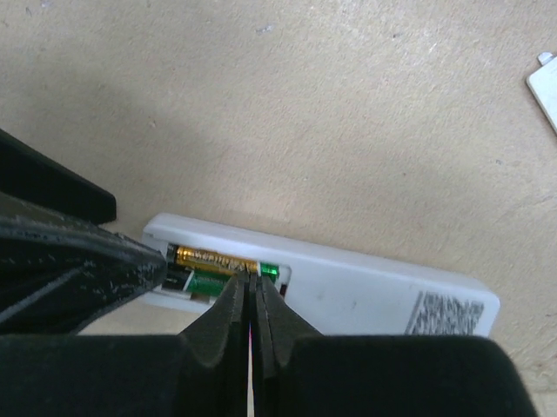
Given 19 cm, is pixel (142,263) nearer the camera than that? yes
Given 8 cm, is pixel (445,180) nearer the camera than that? no
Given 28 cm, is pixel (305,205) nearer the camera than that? yes
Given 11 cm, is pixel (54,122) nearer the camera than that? no
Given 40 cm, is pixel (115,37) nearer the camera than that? yes
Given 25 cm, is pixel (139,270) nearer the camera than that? yes
